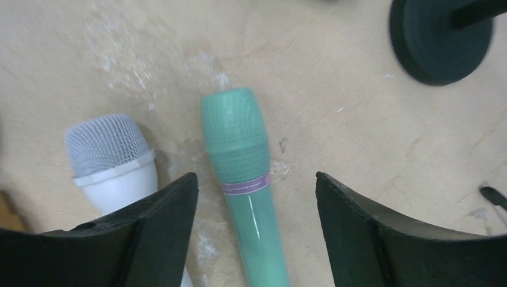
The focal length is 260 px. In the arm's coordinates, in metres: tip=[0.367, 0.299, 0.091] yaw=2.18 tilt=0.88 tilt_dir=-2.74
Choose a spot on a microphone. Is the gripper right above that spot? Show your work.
Microphone: at (111, 155)
Spot straight below the gripper: (245, 187)
Offset right in the image ≈ -0.080 m
Offset up in the image ≈ 0.022 m
Image right, in the arm's axes = (cos(yaw), sin(yaw)) = (cos(2.18), sin(2.18)) = (-0.572, 0.820)
Image up, in the arm's axes = (-sin(yaw), cos(yaw)) = (-0.820, -0.572)
Move = offset right × image right + offset up × image up = -0.080 × (-0.572, 0.820) + 0.022 × (-0.820, -0.572) = (0.028, -0.078) m
New position = tip + move = (0.367, 0.299) + (0.028, -0.078) = (0.395, 0.221) m
Distance to move = √(0.028² + (-0.078)²) = 0.083 m
Lined up (within 0.02 m)? 0.083 ≥ 0.02, so no
